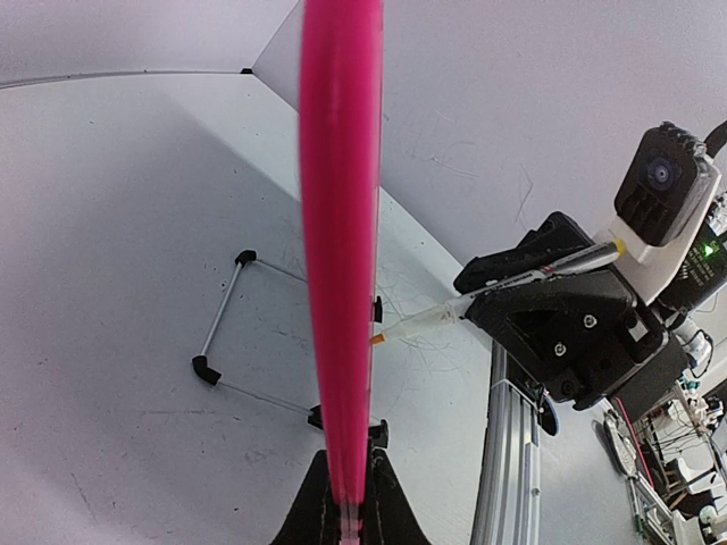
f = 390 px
Question: is the point at x=139, y=341 closer than 600 mm to the camera
Format: JSON
Answer: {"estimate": true}

Question: Quick one: depth of the point at x=265, y=348? Report lengths in millimeters. Format: JSON
Answer: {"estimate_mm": 330}

Question: From where this photo was taken, how far away is the point at x=282, y=312? Report lengths in millimeters. Format: JSON
Answer: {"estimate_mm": 370}

Question: Which is at less depth: the point at x=190, y=265 or the point at x=669, y=212? Format: JSON
Answer: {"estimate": "point at x=669, y=212"}

Question: How far is the point at x=139, y=341 away from the point at x=190, y=265? Report lengths in millimeters. Format: JSON
Answer: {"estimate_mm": 99}

Question: From this vantage point, how far off is the point at x=295, y=335? Report lengths in millimeters. Format: JSON
Answer: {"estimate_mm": 363}

Question: From the camera, how far is the point at x=260, y=328? Report lengths in millimeters. Format: JSON
Answer: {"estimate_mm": 340}

